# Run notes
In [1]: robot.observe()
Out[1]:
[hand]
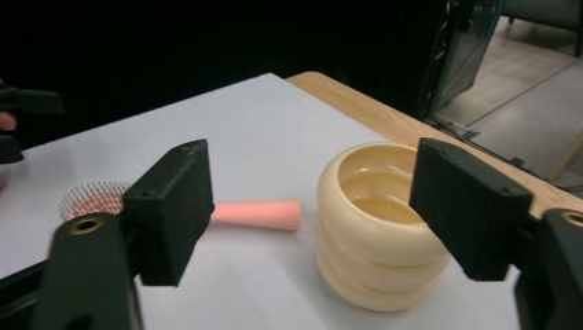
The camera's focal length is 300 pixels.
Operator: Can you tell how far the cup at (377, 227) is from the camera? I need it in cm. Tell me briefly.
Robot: Roughly 18 centimetres.
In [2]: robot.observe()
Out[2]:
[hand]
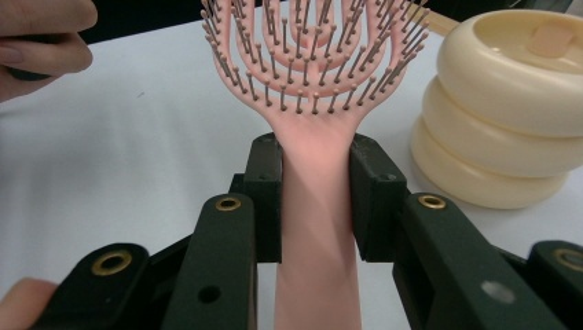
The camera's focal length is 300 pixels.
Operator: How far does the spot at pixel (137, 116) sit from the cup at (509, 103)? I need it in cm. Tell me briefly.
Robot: It's about 29 centimetres.
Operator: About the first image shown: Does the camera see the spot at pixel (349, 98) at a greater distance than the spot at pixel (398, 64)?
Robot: Nope.
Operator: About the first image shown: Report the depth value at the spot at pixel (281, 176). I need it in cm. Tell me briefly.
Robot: Around 35 centimetres.
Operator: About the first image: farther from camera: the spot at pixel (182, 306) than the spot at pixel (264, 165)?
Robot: Nope.
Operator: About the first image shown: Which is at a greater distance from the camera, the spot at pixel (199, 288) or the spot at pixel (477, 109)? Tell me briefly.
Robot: The spot at pixel (477, 109) is farther.
